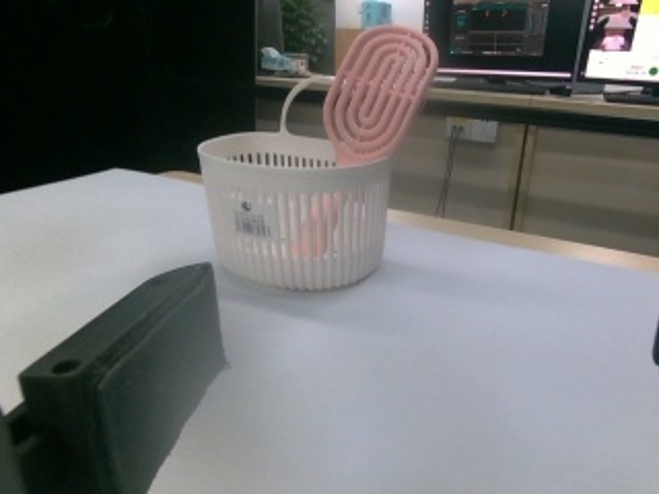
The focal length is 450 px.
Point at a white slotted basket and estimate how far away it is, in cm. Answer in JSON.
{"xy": [297, 208], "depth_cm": 31.7}
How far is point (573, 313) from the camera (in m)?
0.329
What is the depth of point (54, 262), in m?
0.383
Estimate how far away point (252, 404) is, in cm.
23.8
